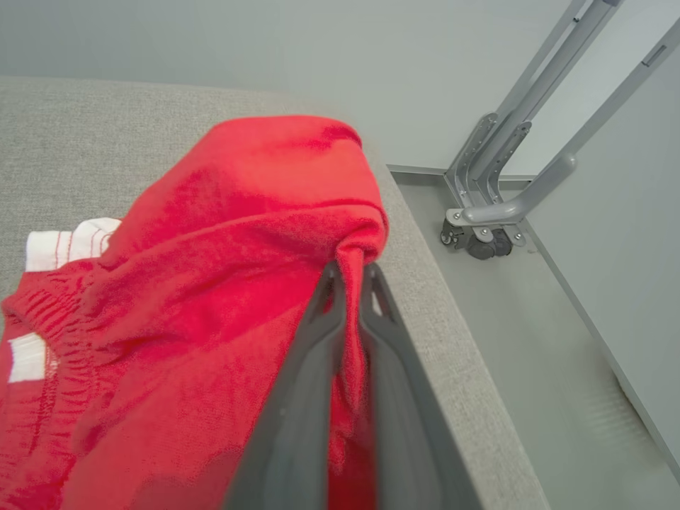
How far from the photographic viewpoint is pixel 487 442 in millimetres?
178

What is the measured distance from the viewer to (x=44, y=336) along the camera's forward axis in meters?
0.143

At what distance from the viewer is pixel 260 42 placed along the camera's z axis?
0.514m

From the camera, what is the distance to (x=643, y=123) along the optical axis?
55.1 cm

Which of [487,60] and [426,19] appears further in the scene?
[487,60]

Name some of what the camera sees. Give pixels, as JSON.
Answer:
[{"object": "floor", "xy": [540, 341]}]

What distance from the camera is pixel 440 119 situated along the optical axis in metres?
0.700

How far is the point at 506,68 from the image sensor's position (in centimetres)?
63.8

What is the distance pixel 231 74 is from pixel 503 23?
0.463m

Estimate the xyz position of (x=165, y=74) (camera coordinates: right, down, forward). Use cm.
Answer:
(-26.1, -27.1, 52.1)

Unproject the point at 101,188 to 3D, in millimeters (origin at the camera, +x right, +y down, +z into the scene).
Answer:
(-136, -38, 201)

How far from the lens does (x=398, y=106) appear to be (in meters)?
0.654

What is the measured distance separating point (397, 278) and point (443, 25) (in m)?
0.522

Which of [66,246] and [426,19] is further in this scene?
[426,19]

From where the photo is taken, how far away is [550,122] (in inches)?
29.72

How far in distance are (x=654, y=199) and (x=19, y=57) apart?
0.966 meters

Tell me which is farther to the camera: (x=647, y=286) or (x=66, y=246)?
(x=647, y=286)

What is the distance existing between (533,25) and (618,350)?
22.96 inches
